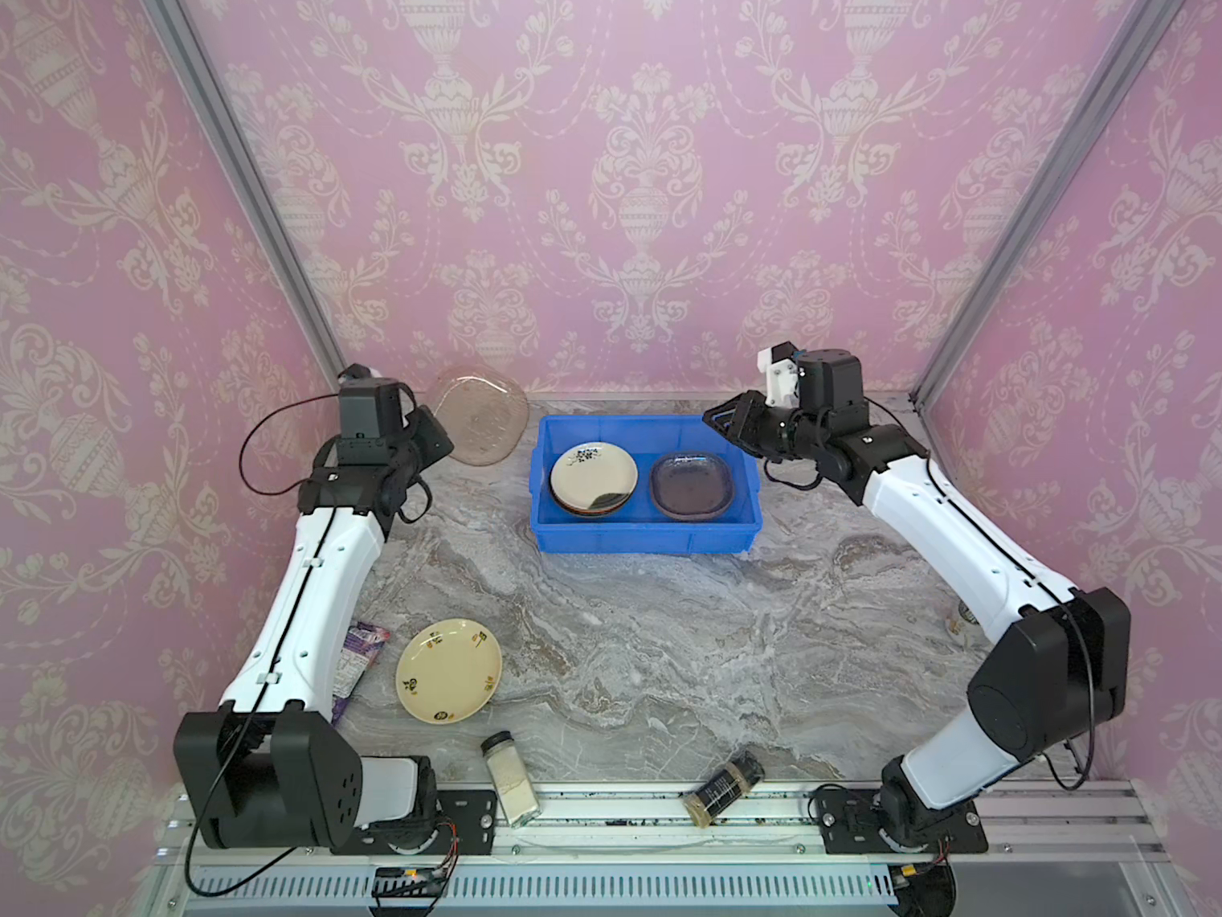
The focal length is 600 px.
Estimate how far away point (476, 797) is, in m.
0.77
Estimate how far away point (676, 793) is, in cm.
78.9
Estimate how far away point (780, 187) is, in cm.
92.7
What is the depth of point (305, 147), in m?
0.89
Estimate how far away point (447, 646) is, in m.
0.90
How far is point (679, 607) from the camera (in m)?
0.94
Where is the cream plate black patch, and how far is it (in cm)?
(593, 476), 106.4 cm
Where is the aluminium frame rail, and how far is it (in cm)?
(570, 819), 76.9 cm
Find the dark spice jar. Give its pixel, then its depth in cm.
(744, 771), 76.4 cm
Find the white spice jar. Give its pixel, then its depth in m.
(517, 794), 0.748 m
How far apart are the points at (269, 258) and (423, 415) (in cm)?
51.2
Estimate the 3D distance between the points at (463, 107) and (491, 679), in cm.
81.7
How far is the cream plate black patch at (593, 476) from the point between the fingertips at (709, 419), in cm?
29.9
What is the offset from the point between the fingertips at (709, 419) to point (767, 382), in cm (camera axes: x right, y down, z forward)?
6.0, -4.1, -7.6
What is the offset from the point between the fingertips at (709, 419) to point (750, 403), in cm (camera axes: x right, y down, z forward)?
3.1, -1.2, -10.7
